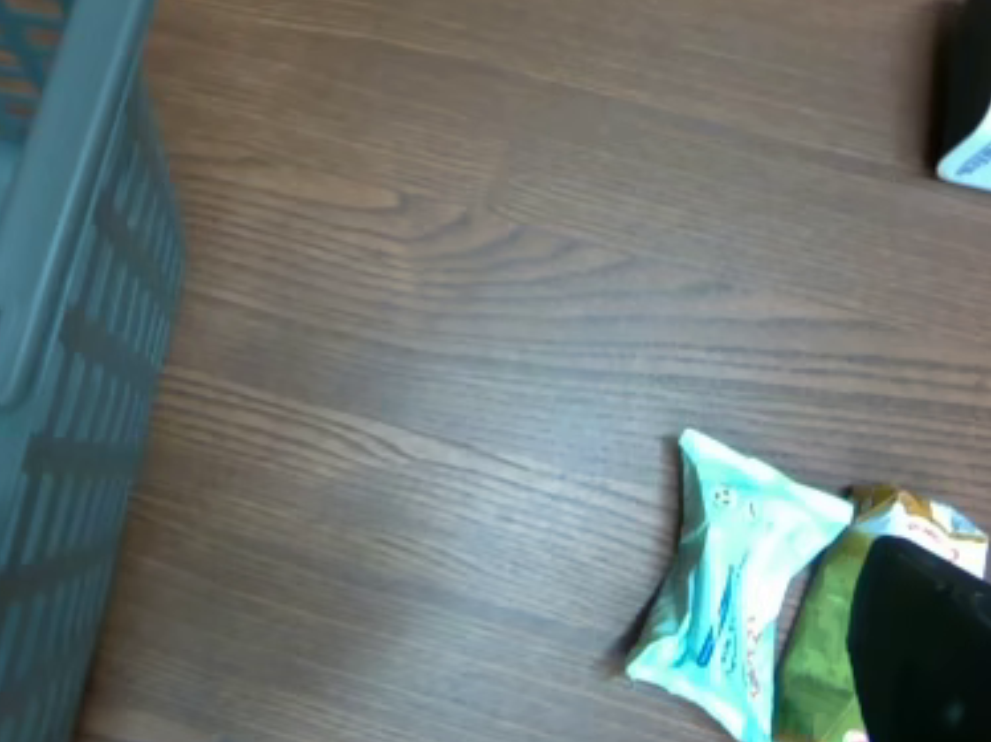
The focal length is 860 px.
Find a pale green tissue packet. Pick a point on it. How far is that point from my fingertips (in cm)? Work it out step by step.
Where the fingertips would meet: pixel (377, 586), depth ≈ 9.5 cm
Pale green tissue packet: pixel (761, 520), depth ≈ 40.5 cm
Ahead = object depth - fingertip depth = 40.5 - 9.5 = 31.0 cm
Right of the fingertips ≈ 17.9 cm
Down from the fingertips ≈ 7.9 cm
Straight-line distance = sqrt(ahead^2 + right^2 + down^2) = sqrt(31.0^2 + 17.9^2 + 7.9^2) = 36.7 cm
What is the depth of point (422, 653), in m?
0.417
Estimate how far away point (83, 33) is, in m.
0.189
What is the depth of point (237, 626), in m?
0.419
